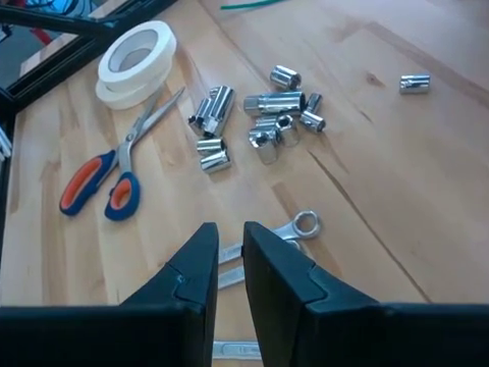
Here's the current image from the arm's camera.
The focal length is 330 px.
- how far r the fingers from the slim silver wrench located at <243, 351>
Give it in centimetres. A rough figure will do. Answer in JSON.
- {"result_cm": 15}
